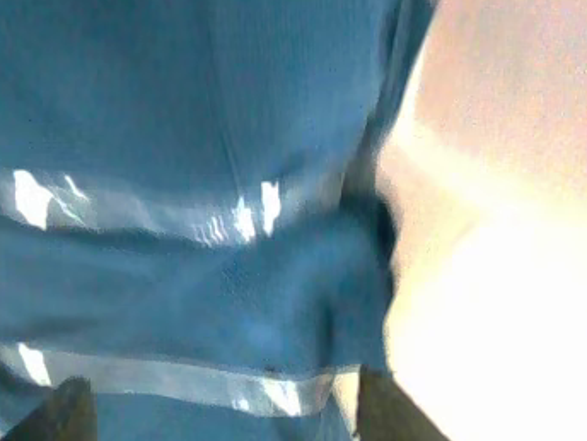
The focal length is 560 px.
Q: Distance of the blue garment at x=190, y=105 from the lens (mm)? Leave out the unit.
A: 150
Q: Straight-line distance, pixel x=292, y=378 to pixel x=560, y=318 (mm)? Leave out the unit.
A: 136
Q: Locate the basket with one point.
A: basket not visible
